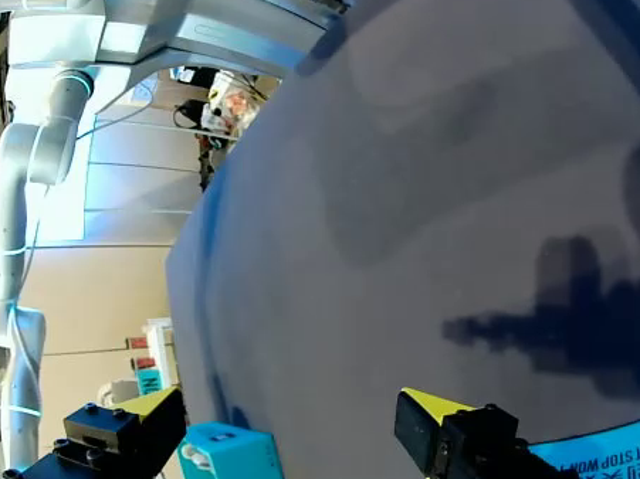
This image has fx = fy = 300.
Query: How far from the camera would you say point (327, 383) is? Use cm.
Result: 40.2 cm, roughly.
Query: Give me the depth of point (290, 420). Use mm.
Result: Depth: 460 mm.
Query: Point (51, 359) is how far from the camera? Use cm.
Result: It's 140.2 cm away.
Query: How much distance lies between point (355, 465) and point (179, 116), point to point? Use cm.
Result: About 317.9 cm apart.
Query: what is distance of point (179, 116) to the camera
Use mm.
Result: Its depth is about 2657 mm.
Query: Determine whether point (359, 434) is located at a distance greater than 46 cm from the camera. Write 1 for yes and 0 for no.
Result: 0
